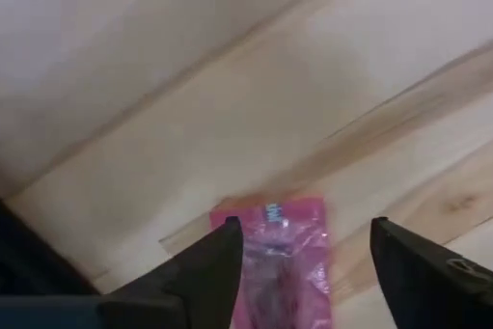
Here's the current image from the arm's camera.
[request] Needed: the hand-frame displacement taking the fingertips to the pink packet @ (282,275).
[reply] Travel 1 cm to the left, 5 cm down and 5 cm forward.
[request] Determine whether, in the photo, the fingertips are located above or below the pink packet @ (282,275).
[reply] The fingertips appear above the pink packet @ (282,275) in the photo.
